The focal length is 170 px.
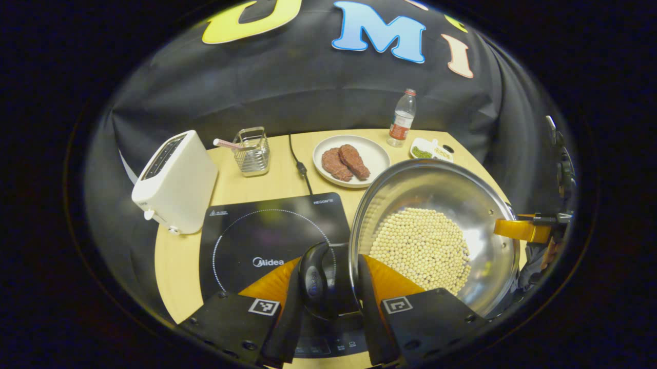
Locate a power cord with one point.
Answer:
(300, 166)

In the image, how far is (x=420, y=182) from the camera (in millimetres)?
210

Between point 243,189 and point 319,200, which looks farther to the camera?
point 243,189

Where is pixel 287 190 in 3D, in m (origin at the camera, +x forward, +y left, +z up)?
(0.367, 0.093, -0.008)

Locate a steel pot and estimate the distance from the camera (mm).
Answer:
(436,195), 219 mm

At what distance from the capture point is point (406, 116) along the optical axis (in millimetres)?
406

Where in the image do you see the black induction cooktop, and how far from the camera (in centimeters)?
(256, 230), 25.2 centimeters

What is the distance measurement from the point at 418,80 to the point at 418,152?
0.318 m

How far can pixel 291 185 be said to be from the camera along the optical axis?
0.376 meters

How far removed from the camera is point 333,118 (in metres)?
0.517

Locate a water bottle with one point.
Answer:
(402, 119)

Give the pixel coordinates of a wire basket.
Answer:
(251,151)

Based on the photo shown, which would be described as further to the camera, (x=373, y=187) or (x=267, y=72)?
(x=267, y=72)

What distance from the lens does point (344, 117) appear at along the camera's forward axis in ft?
1.698

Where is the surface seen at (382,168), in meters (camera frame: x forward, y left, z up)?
(0.415, -0.144, 0.057)

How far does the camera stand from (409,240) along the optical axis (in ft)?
0.640

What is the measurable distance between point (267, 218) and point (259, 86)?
417mm

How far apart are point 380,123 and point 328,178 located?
37.7 centimetres

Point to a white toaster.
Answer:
[174,182]

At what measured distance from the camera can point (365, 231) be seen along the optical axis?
177mm

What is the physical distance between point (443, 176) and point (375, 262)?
0.176m

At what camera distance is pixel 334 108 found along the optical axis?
0.485 meters
